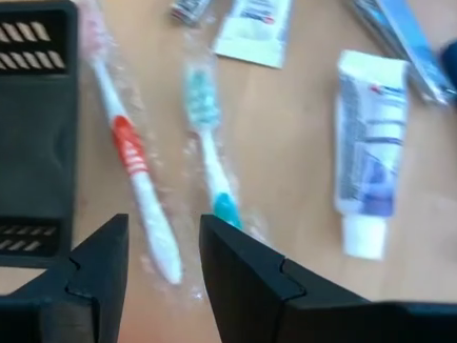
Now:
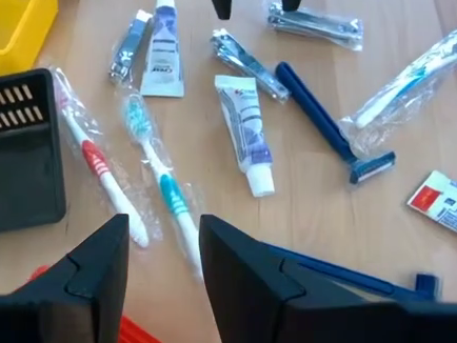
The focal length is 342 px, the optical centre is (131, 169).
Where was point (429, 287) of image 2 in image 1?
out of view
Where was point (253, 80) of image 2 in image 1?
[402, 66]
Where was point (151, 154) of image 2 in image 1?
[211, 156]
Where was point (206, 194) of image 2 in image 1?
[275, 227]
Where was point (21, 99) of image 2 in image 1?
[31, 39]
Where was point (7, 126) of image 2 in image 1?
[13, 69]
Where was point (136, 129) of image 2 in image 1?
[196, 116]
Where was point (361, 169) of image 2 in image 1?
out of view
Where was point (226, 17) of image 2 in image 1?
out of view
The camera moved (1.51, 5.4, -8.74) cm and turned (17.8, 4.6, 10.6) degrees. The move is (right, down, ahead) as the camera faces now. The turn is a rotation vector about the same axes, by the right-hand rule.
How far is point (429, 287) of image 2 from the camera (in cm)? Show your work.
Same point in image 1: out of view, so can't triangulate
Depth ≈ 21.5 cm
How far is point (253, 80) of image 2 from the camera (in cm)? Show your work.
Same point in image 1: (402, 66)
Lens distortion: small
With the camera's turn undone = (402, 66) rotated by (-17.8, -4.6, -10.6) degrees = (335, 137)
Parallax in x = 335 − 253 = 82 px
Pixels from centre = 335 − 131 = 204 px
Depth = (focal length × move right − pixels from centre × move ahead) ÷ parallax = (342 × 1.51 − 204 × (-8.74)) ÷ 82 = (516.42 − (-1782.96)) ÷ 82 = 2299.38 ÷ 82 = 28.0 cm
